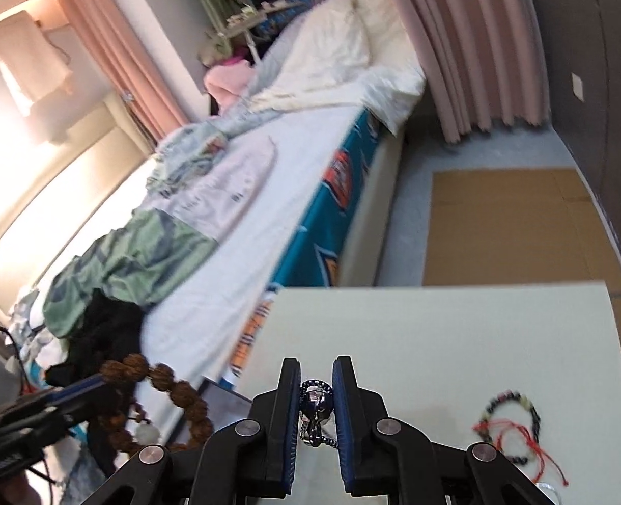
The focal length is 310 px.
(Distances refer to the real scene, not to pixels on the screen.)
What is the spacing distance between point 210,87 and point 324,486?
80.43 inches

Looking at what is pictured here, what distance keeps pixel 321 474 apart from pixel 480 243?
0.924m

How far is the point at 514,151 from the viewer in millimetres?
1216

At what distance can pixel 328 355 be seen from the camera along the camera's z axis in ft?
1.136

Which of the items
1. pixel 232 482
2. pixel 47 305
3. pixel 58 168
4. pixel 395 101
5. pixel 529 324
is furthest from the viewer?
pixel 58 168

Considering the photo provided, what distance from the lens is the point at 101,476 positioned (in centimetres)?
30.5

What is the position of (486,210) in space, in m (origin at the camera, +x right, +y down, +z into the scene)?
(0.651, -0.171, 1.033)

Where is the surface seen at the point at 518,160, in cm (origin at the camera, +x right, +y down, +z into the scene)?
(93.8, -44.9, 116.1)

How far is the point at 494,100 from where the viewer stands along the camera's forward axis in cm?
124.5

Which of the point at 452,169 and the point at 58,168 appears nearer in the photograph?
the point at 452,169

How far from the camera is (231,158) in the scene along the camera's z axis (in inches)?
40.93

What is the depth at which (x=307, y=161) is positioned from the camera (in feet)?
2.517

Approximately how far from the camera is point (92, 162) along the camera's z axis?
1868mm

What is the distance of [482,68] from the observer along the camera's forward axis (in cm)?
113.7

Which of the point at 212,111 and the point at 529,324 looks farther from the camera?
the point at 212,111

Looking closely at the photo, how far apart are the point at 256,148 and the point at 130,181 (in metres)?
1.475

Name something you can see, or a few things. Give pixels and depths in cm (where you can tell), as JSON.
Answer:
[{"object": "silver metal chain necklace", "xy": [315, 407]}, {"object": "white table", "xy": [436, 335], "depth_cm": 30.9}]

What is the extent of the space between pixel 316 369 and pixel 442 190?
43.53 inches
